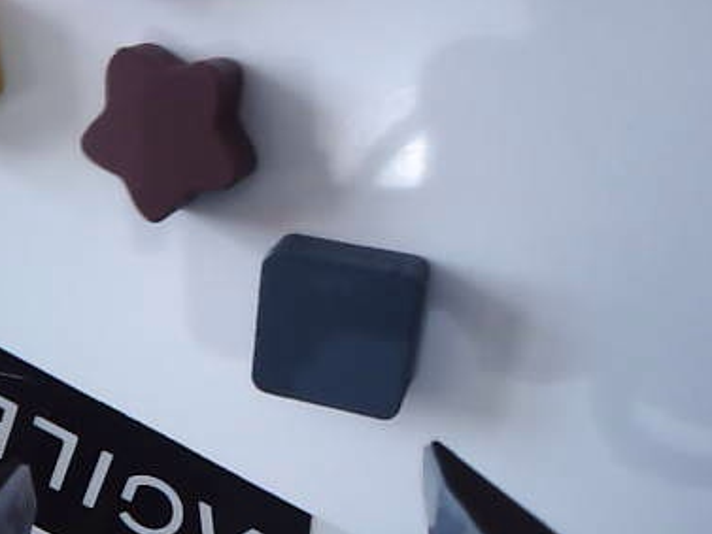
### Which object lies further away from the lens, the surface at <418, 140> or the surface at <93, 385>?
the surface at <93, 385>

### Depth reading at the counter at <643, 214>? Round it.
about 6 in

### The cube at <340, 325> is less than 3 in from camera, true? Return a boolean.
false

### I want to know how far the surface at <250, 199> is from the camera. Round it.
about 7 in

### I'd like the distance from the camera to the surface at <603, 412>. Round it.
about 7 in

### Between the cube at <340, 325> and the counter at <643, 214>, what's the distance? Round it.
about 2 in

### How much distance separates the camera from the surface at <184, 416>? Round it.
about 8 in

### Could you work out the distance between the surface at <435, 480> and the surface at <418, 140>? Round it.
about 3 in

